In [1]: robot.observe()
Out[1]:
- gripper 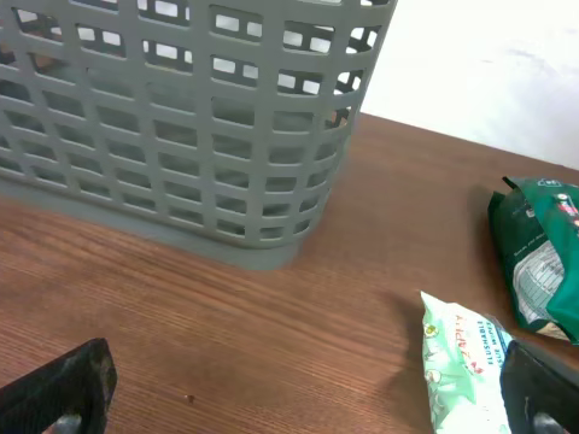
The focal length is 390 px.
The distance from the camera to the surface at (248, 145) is 24 cm.
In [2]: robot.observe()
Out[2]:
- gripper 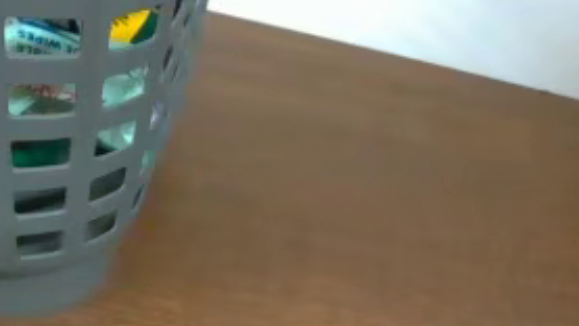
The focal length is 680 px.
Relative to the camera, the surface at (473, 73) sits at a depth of 62 cm.
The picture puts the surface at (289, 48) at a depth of 58 cm.
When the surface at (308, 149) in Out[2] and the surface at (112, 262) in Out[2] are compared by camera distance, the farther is the surface at (308, 149) in Out[2].
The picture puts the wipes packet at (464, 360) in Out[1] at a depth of 22 cm.
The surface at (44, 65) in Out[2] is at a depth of 21 cm.
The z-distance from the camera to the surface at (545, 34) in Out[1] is 48 cm.
